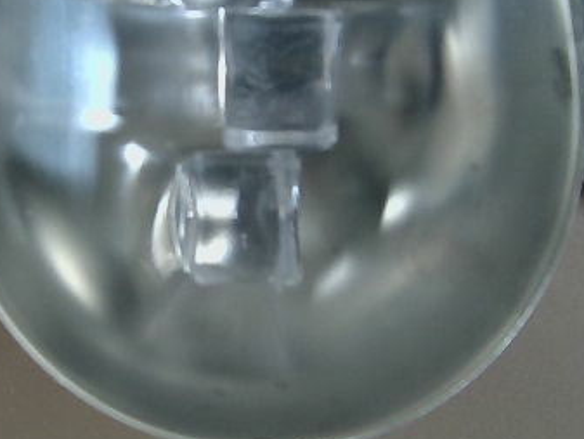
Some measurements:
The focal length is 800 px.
Query: How far into the scene is the spot at pixel (x=463, y=268), counting from the camera?
Result: 15.0 cm
Query: Give the depth of the spot at pixel (x=505, y=248) relative to the camera.
Result: 15.3 cm
Query: How far off is the spot at pixel (x=347, y=200) from whoever took this picture?
Result: 15.0 cm
Query: Give me the range from the camera to the spot at pixel (x=479, y=403).
Result: 32.4 cm
Query: Looking at this photo, what's the depth of the spot at pixel (x=467, y=389)?
Result: 32.2 cm
Query: Tell me the distance from the viewpoint to the spot at pixel (x=290, y=393).
Result: 12.9 cm
Query: Length of the straight line joining the spot at pixel (x=467, y=389) and the spot at pixel (x=479, y=403)?
Result: 0.8 cm
